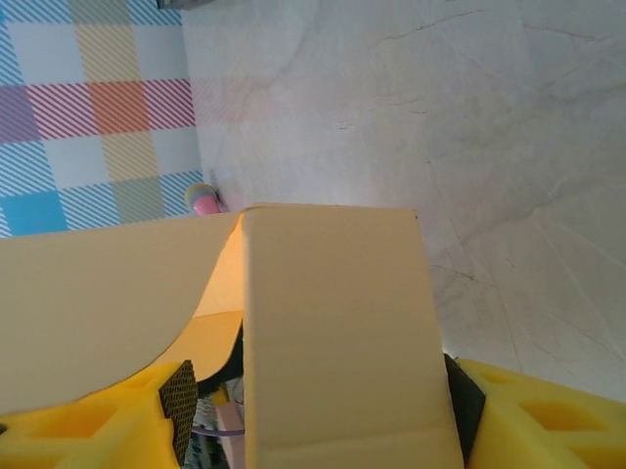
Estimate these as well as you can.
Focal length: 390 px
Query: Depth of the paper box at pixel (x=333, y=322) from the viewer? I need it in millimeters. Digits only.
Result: 79
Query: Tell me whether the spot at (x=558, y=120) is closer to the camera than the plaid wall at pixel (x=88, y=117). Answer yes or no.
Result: Yes.
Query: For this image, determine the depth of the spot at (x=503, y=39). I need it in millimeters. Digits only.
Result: 139
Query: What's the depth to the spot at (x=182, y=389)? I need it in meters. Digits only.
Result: 0.086
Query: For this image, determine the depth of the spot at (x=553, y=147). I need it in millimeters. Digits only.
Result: 131
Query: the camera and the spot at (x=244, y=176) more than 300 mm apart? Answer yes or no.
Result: Yes.
